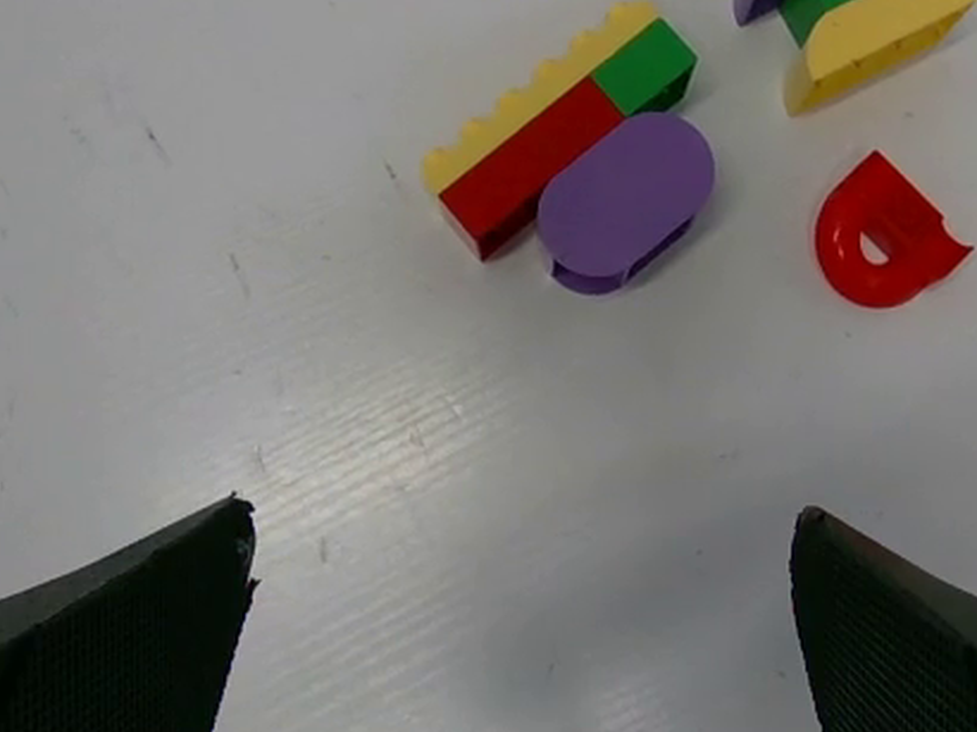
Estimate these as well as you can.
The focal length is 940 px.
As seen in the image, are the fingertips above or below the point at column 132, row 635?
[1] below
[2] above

[2]

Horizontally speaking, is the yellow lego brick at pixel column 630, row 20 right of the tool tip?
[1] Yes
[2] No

[1]

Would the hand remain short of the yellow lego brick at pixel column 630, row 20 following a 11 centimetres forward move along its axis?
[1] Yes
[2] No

[1]

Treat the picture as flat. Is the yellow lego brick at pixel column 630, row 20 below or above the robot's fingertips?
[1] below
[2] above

[2]

